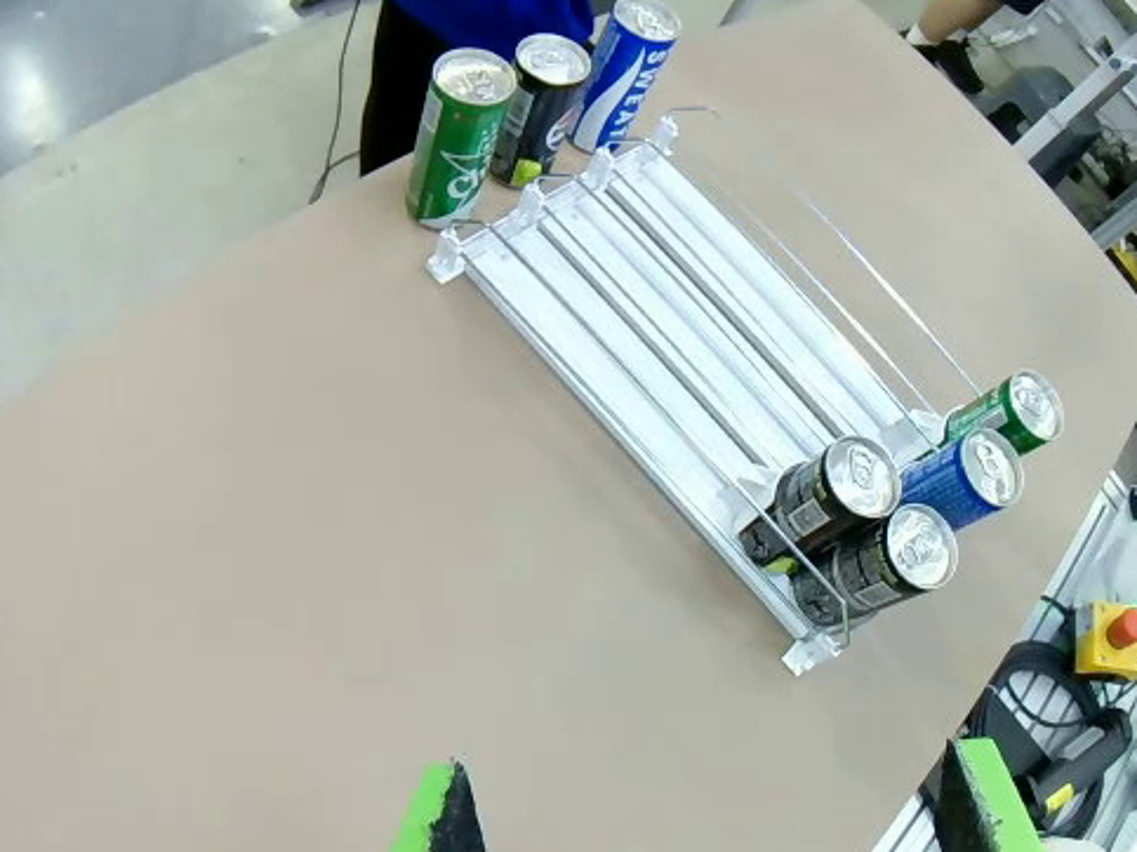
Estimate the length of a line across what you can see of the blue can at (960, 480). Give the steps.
True size: about 5.0 cm
Edges: (944, 447), (980, 519)
Size in the image = sqrt((980 - 944)^2 + (519 - 447)^2) = 80 px
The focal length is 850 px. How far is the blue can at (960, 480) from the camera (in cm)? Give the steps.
Depth = focal length * true size / size in the image = 850 * 5.0 / 80 = 53.1 cm
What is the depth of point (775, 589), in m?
0.569
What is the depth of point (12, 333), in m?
1.235
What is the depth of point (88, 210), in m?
1.351
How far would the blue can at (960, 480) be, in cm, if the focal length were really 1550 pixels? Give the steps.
Depth = focal length * true size / size in the image = 1550 * 5.0 / 80 = 96.9 cm
